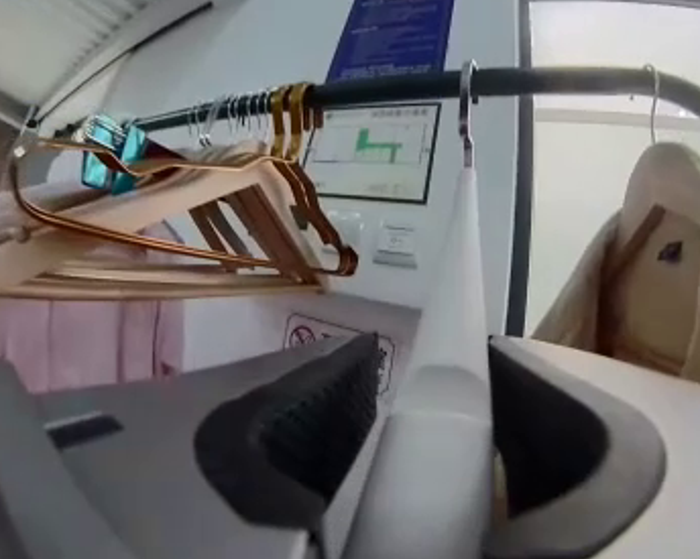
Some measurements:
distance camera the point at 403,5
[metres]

0.552 metres

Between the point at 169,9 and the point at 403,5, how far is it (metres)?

1.526 metres

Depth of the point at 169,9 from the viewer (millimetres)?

1208 millimetres

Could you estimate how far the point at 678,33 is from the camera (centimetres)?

44.7 centimetres

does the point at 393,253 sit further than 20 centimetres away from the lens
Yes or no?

yes

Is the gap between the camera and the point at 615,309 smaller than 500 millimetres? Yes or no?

yes

